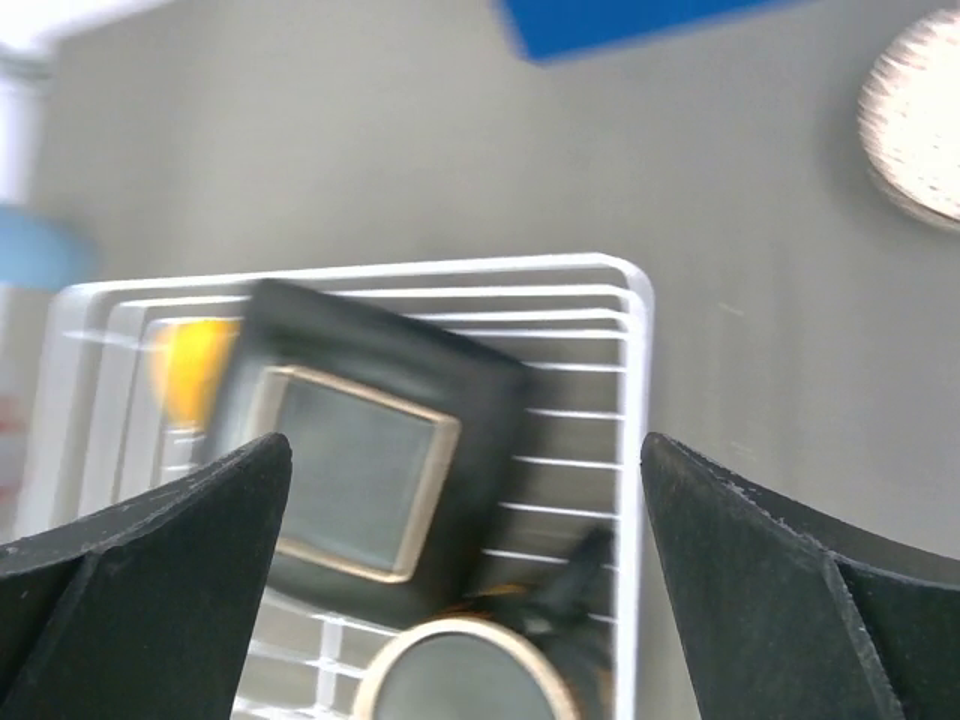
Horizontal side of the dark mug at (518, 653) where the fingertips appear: left
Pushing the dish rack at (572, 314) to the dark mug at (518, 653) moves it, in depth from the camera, closer
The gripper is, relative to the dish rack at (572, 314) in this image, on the left.
